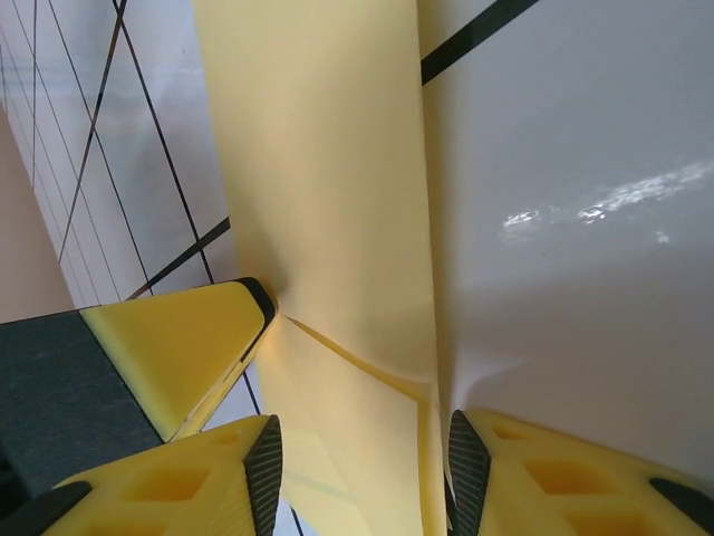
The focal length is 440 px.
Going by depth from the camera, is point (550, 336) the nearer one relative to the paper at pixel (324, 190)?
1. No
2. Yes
2
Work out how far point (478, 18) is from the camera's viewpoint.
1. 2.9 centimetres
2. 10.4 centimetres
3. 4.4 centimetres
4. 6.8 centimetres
4
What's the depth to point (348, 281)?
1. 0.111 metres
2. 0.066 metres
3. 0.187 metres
1
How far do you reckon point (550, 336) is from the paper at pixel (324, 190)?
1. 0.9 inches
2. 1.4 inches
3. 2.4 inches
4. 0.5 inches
3
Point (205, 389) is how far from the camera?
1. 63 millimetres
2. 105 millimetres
2
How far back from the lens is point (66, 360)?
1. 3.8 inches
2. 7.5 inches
1
